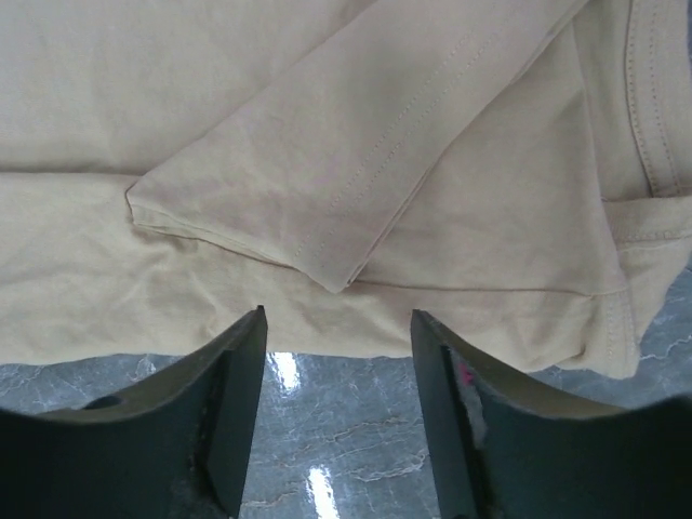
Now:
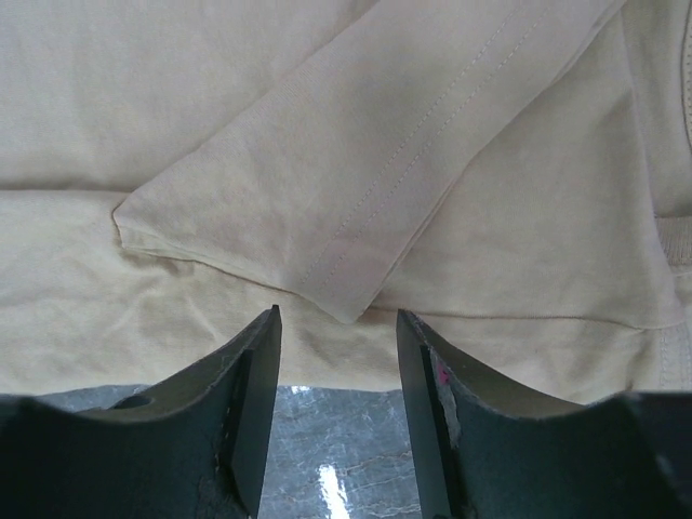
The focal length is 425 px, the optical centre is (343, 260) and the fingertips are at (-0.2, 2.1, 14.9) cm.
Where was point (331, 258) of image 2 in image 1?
[321, 234]
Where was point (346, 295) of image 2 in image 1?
[334, 267]
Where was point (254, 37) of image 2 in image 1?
[256, 38]
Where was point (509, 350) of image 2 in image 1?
[479, 319]
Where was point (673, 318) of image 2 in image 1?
[616, 285]
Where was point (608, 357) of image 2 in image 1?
[564, 323]
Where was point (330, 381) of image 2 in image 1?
[320, 347]
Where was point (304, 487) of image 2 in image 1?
[295, 453]
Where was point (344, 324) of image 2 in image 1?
[332, 294]
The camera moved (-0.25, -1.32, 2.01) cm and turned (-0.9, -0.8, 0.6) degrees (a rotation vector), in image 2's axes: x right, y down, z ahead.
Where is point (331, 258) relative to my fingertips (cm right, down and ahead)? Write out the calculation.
Match in image 1: (321, 234)
Lens distortion: small
With the camera's turn undone = (321, 234) rotated by (0.9, 0.8, -0.6) degrees = (327, 228)
Disparity in y = 228 - 258 = -30 px
Pixels from centre = 228 - 260 = -32 px
Depth = (focal length × move down - pixels from centre × move ahead) / disparity = (425 × (-1.32) - (-32) × 2.01) / (-30) = (-561 - (-64.32)) / (-30) = -496.68 / (-30) = 16.6 cm
Right of the camera = (x - centre x) × depth / focal length = (331 - 343) × 16.6 / 425 = -0.5 cm
Down from the camera = (y - centre y) × depth / focal length = (258 - 260) × 16.6 / 425 = -0.1 cm
From the fingertips = (right, down, depth) - fingertips = (-0.5, -0.1, 16.6) - (-0.2, 2.1, 14.9) = (-0.3, -2.2, 1.7) cm
If I closed now, would that point be between the fingertips? no
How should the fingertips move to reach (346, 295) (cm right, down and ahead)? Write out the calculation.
Match in image 1: (334, 267)
Lens distortion: small
With the camera's turn undone = (334, 267) rotated by (0.9, 0.8, -0.6) degrees = (340, 260)
Disparity in y = 260 - 295 = -35 px
Pixels from centre = 260 - 260 = 0 px
Depth = (focal length × move down - pixels from centre × move ahead) / disparity = (425 × (-1.32) - 0 × 2.01) / (-35) = (-561 - 0) / (-35) = -561 / (-35) = 16.0 cm
Right of the camera = (x - centre x) × depth / focal length = (346 - 343) × 16.0 / 425 = 0.1 cm
Down from the camera = (y - centre y) × depth / focal length = (295 - 260) × 16.0 / 425 = 1.3 cm
From the fingertips = (right, down, depth) - fingertips = (0.1, 1.3, 16.0) - (-0.2, 2.1, 14.9) = (0.3, -0.8, 1.1) cm
If I closed now, would that point be between the fingertips? maybe
